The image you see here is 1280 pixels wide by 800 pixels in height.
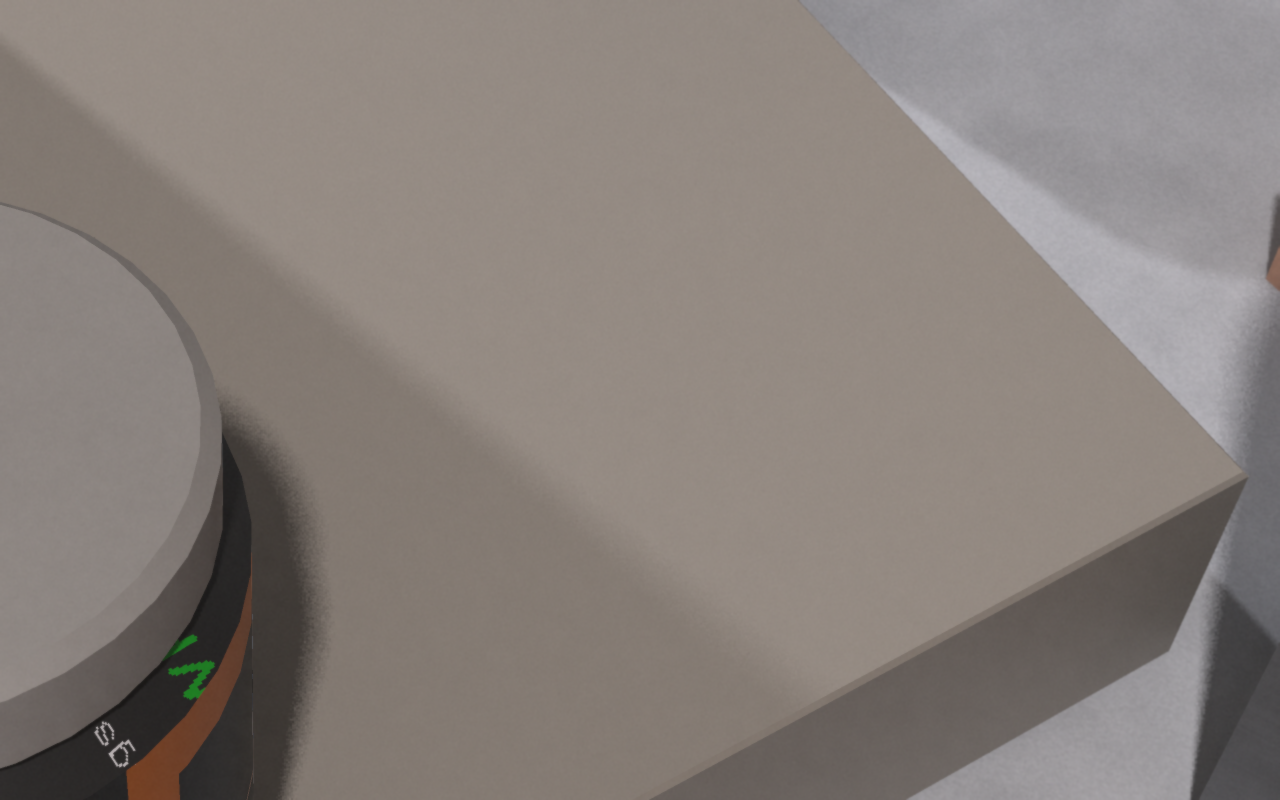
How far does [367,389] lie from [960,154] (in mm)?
156

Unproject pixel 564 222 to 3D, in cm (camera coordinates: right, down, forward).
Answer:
(-1.2, -2.7, 43.1)

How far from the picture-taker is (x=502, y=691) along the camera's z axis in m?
0.377

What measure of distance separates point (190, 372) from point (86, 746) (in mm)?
38

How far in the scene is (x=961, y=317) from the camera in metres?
0.428

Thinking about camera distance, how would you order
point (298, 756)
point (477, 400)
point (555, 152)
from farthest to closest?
1. point (555, 152)
2. point (477, 400)
3. point (298, 756)

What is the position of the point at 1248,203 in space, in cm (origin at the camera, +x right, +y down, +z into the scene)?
(11.3, -3.7, 51.8)

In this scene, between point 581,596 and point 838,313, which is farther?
point 838,313

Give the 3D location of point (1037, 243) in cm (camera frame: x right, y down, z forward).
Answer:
(7.2, -2.8, 50.6)

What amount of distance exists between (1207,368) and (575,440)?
0.460 feet

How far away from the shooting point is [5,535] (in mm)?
260

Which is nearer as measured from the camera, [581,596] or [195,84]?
[581,596]

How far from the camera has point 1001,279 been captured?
434 millimetres

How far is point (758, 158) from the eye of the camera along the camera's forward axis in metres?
0.444

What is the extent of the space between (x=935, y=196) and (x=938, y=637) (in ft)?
0.277

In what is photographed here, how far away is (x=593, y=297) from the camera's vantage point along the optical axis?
0.423 meters

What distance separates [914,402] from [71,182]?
0.133 m

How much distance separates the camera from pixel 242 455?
1.303ft

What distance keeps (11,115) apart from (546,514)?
11.0cm

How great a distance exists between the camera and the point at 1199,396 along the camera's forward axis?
0.488m

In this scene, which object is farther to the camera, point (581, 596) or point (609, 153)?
point (609, 153)

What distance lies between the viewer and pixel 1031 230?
0.508m

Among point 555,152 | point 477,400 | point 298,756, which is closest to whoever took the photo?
point 298,756
